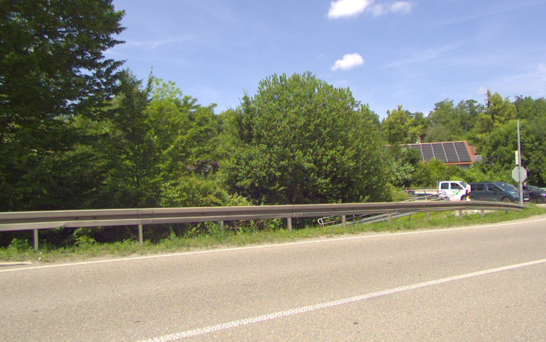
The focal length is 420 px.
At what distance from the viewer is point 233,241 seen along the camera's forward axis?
8.97 meters

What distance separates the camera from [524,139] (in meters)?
60.4

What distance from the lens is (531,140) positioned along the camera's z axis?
197 feet

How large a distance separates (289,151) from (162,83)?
19.2m

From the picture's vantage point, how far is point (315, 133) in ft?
73.0

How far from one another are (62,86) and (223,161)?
38.0 ft

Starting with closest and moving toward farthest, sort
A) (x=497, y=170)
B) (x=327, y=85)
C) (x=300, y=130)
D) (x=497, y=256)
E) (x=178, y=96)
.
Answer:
(x=497, y=256) → (x=300, y=130) → (x=327, y=85) → (x=178, y=96) → (x=497, y=170)

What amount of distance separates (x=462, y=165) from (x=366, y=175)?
46.6m

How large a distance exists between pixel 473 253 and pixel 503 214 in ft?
30.4

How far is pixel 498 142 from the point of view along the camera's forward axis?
203 ft

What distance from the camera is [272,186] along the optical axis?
844 inches

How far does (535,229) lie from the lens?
500 inches

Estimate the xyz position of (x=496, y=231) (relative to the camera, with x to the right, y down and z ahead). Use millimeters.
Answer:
(5968, 1567, 12019)

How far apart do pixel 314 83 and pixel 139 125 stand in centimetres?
1296

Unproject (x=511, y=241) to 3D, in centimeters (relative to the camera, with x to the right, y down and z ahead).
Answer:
(552, 156, 1043)

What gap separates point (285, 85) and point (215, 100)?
1256cm

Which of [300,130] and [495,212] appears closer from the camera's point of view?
[495,212]

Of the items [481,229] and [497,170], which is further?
[497,170]

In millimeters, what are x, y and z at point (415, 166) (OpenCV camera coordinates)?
(19482, -529, 60567)

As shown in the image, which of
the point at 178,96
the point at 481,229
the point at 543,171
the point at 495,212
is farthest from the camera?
the point at 543,171

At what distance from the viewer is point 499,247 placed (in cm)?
927

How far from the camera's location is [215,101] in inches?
1333

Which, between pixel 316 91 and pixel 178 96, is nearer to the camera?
pixel 316 91
